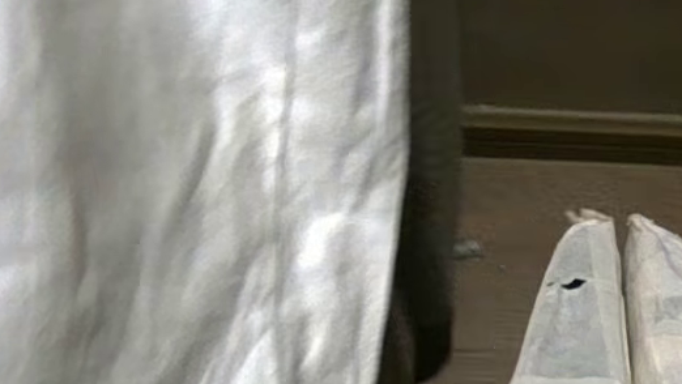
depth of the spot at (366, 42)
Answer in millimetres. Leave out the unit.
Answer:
262
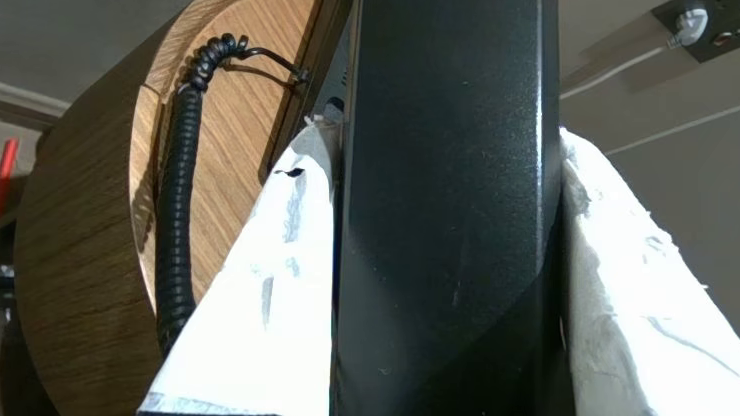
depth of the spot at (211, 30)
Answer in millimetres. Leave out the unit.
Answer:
410
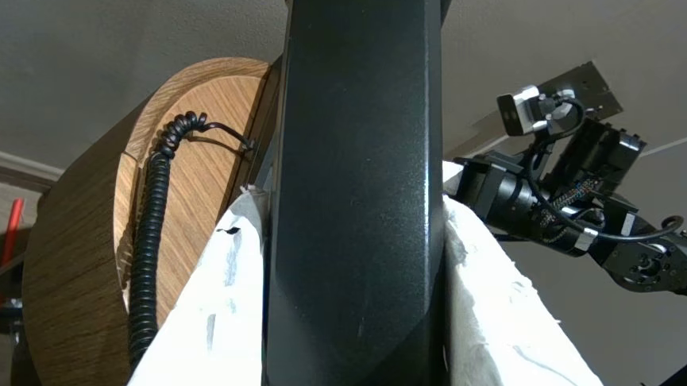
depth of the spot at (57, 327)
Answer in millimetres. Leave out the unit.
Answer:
353
